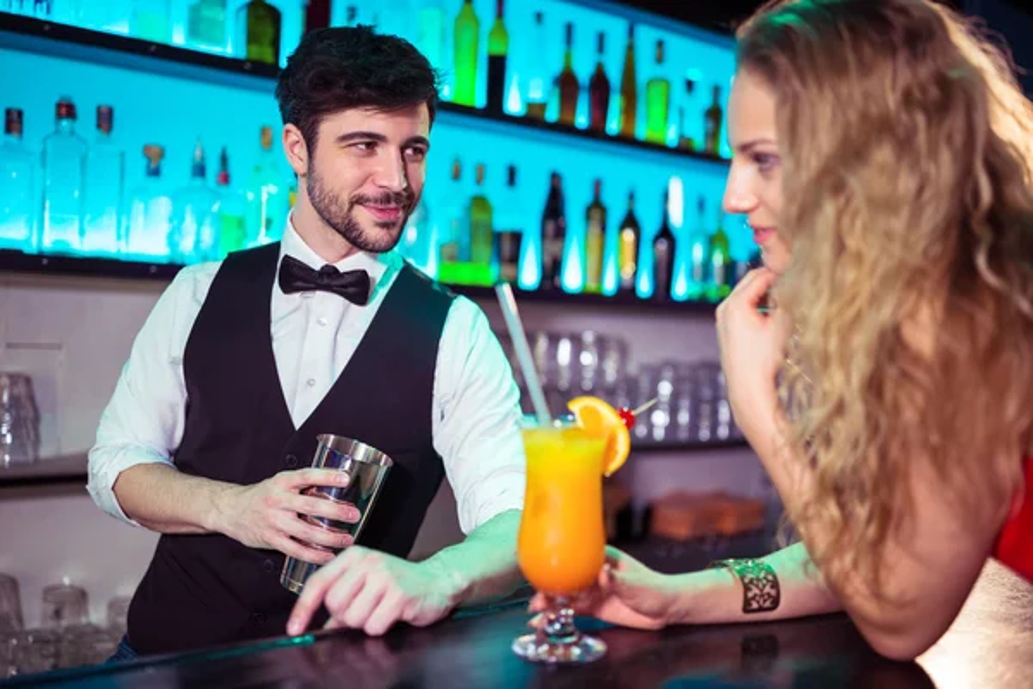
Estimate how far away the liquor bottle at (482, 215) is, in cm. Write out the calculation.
Edges: (478, 163), (482, 266)
Physical span: about 28.5 cm
Span in pixels = sqrt((482 - 478)^2 + (266 - 163)^2) = 103 px
Focal length: about 1030 px
Distance = focal length * physical span / span in pixels = 1030 * 28.5 / 103 = 285.0 cm
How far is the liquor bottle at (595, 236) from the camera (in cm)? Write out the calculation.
Edges: (597, 179), (593, 293)
Physical span: about 34.4 cm
Span in pixels = sqrt((597 - 593)^2 + (293 - 179)^2) = 114 px
Distance = focal length * physical span / span in pixels = 1030 * 34.4 / 114 = 310.8 cm
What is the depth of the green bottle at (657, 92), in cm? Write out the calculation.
Edges: (660, 39), (655, 143)
Physical span: about 32.8 cm
Span in pixels = sqrt((660 - 655)^2 + (143 - 39)^2) = 104 px
Distance = focal length * physical span / span in pixels = 1030 * 32.8 / 104 = 324.8 cm
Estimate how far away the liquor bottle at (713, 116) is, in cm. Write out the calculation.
Edges: (715, 84), (715, 156)
Physical span: about 23.7 cm
Span in pixels = 156 - 84 = 72 px
Distance = focal length * physical span / span in pixels = 1030 * 23.7 / 72 = 339.0 cm
